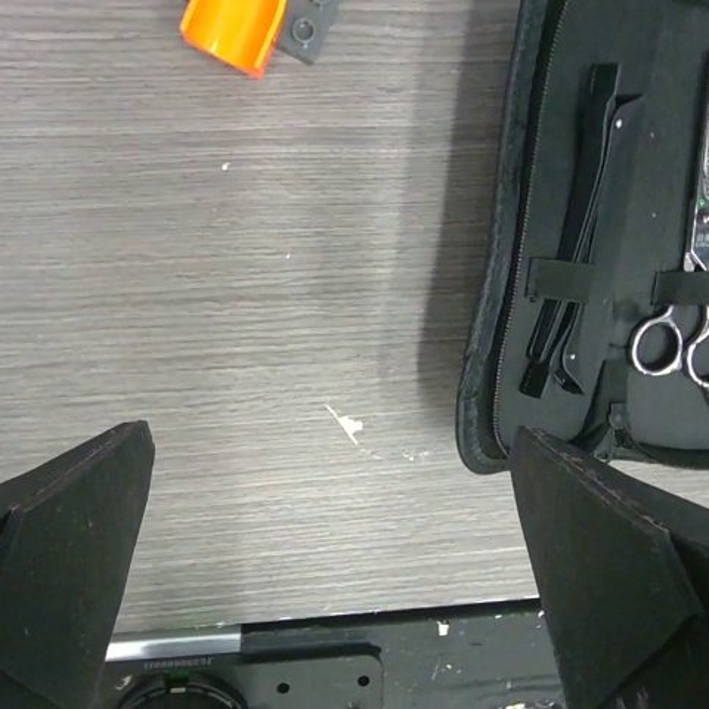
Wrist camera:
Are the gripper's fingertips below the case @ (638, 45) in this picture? yes
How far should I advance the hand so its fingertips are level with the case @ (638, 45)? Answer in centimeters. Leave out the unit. 18.8
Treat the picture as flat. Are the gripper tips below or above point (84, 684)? above
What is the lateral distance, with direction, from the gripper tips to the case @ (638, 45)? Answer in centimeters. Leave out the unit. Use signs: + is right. 12.8
